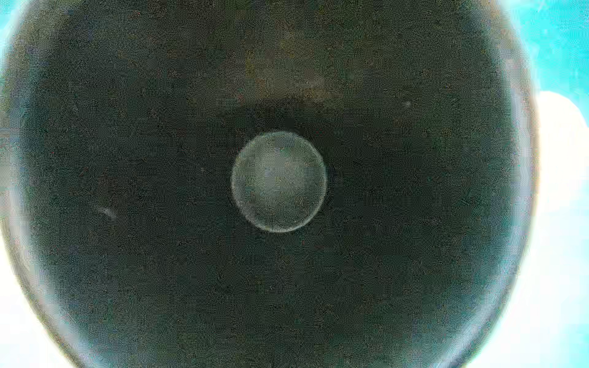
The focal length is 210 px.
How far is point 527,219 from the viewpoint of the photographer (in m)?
0.060

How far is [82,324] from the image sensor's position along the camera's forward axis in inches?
2.34

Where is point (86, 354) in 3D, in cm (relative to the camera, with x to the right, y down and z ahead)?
(-5.5, 3.8, 5.5)

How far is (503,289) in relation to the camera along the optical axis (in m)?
0.055

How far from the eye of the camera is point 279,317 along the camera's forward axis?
0.299 feet

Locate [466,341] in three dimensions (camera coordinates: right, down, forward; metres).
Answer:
(0.049, 0.036, 0.058)

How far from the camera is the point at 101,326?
0.205ft

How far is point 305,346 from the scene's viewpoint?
0.078 m

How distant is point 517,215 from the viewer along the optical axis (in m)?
0.061

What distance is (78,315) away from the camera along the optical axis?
0.060 metres

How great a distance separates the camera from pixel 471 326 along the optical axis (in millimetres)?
58
